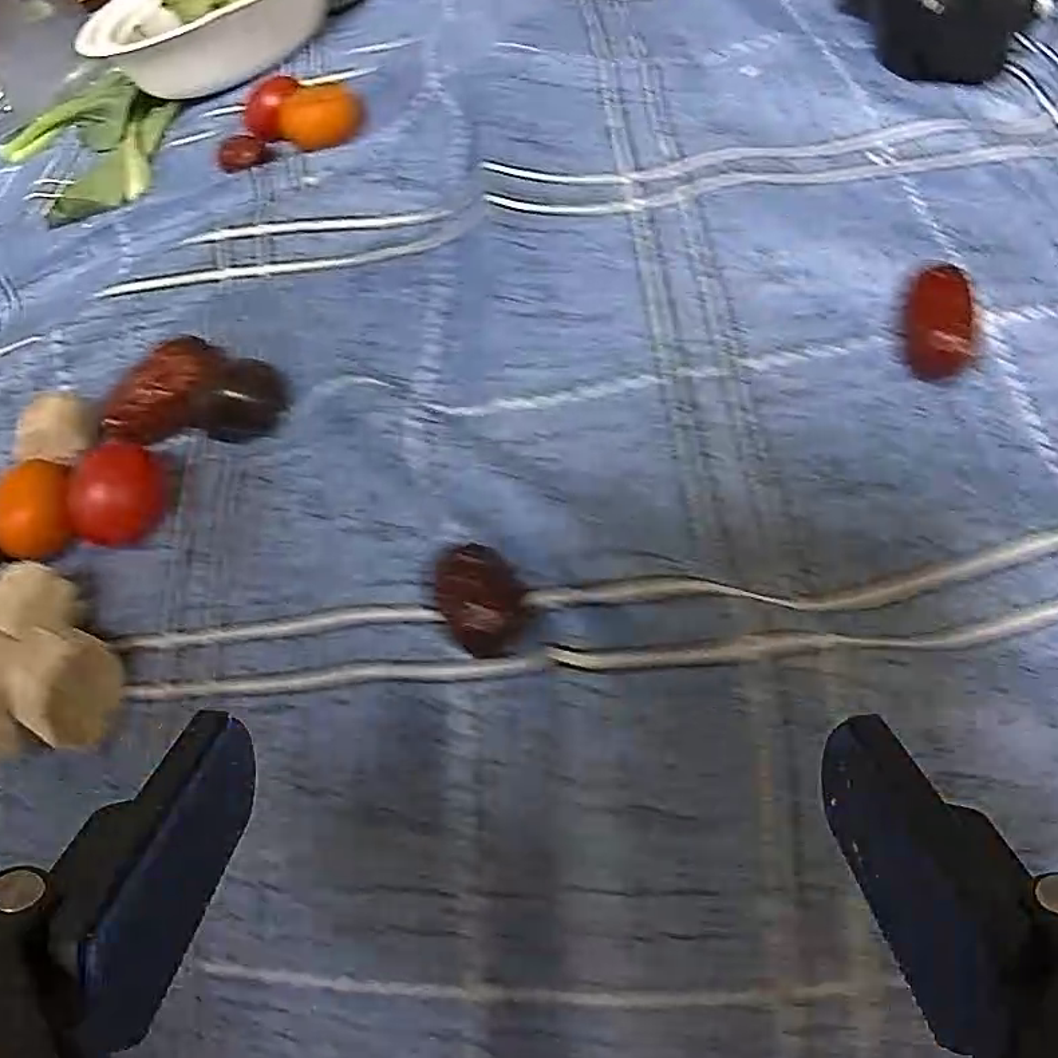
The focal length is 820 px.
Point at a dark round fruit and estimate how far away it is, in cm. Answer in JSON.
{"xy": [477, 589], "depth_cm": 17.8}
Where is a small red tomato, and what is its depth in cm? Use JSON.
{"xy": [119, 486], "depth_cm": 21.7}
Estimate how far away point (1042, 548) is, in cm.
15.2
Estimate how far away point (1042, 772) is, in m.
0.14
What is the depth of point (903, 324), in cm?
18.9
